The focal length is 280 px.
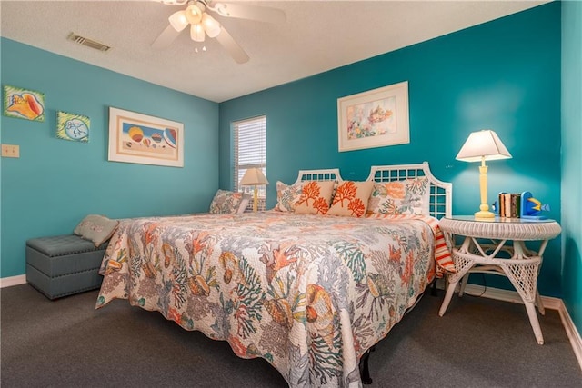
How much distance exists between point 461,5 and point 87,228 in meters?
4.01

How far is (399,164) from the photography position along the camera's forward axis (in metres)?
2.97

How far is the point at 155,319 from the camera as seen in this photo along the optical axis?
2.02 m

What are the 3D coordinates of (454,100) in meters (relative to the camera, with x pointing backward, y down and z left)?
(-2.65, -0.89, -1.55)

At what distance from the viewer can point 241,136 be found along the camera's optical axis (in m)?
4.57

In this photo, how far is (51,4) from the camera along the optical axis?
2.22 m

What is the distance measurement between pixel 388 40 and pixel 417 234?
2.00m

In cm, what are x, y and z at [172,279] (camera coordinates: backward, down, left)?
(-170, 52, 72)

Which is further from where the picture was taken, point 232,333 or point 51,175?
point 51,175

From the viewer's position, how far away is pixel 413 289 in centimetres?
177

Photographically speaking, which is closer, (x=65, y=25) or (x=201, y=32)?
(x=201, y=32)

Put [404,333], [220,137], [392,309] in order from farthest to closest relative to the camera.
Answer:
[220,137], [404,333], [392,309]

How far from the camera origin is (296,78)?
3717 millimetres

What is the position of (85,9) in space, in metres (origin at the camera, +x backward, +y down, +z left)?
(-2.28, -1.51, 1.68)

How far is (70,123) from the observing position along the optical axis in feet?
10.2

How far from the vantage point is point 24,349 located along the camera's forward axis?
162 cm

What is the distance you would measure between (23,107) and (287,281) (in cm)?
341

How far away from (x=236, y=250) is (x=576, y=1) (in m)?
2.51

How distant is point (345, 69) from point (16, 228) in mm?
3902

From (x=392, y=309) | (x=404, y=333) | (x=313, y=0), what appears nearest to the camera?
(x=392, y=309)

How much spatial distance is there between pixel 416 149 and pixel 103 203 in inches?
145

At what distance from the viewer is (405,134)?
2.93m
